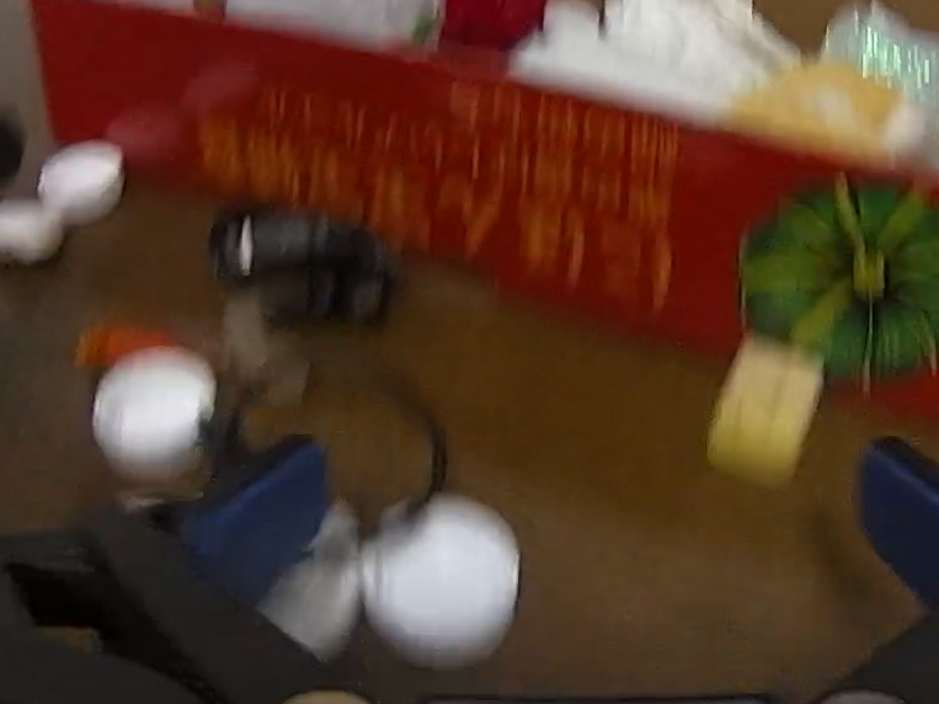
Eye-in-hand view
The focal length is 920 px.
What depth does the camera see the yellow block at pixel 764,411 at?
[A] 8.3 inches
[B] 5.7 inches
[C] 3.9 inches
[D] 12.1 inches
A
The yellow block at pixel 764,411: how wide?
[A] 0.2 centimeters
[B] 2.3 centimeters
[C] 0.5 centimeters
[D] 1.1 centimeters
B
